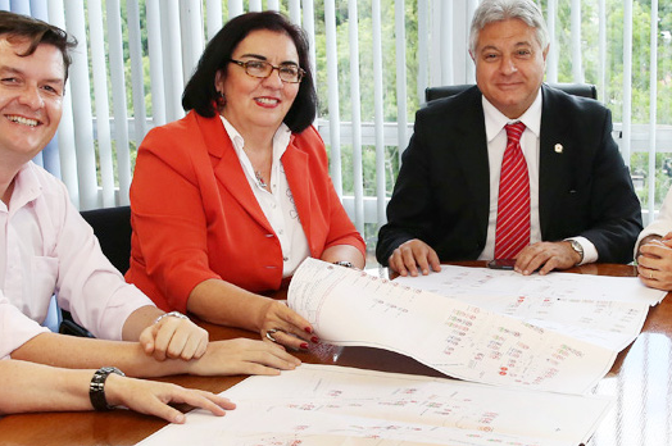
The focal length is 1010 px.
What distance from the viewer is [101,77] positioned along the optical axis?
474cm

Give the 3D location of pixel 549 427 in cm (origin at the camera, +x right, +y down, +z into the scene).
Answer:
(28, 27, 128)

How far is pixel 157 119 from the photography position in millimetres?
4628

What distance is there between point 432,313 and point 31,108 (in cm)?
108

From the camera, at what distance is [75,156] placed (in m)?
4.87

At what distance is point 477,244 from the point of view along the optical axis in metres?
3.01

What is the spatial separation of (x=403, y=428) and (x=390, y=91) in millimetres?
3018

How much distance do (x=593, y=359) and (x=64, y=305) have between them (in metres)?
1.33

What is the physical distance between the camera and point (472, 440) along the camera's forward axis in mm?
1230

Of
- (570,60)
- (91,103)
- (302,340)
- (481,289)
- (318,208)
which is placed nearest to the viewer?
(302,340)

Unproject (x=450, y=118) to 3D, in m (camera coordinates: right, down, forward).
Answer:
(0.36, -0.32, 3.10)

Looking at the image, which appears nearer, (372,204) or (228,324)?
(228,324)

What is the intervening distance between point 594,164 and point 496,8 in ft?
1.80

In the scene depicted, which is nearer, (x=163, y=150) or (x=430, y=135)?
(x=163, y=150)

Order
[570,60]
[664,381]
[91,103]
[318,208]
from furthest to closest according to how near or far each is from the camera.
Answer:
[91,103], [570,60], [318,208], [664,381]

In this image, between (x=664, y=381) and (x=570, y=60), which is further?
(x=570, y=60)

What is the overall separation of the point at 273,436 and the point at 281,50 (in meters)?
1.47

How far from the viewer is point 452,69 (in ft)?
13.3

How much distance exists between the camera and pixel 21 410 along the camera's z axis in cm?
151

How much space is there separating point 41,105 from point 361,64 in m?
2.09

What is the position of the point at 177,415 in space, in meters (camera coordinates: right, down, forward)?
(-0.21, 0.26, 1.37)

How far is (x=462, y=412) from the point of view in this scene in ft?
4.43

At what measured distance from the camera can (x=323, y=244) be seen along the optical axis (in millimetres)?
2724
